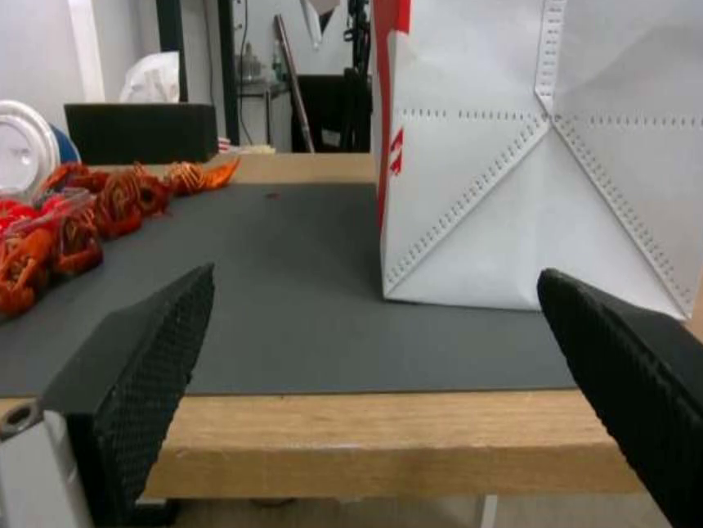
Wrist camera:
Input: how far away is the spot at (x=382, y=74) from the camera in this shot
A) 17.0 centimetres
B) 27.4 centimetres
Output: B)
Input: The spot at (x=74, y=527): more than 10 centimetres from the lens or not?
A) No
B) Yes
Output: A)
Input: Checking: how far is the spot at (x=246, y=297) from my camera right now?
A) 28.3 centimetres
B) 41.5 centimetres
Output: A)
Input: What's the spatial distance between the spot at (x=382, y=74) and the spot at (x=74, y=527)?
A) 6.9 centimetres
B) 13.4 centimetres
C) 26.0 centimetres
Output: C)
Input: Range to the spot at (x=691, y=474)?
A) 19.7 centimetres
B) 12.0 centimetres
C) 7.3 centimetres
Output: C)
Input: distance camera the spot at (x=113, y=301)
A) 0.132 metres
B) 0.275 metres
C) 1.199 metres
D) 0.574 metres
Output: B)
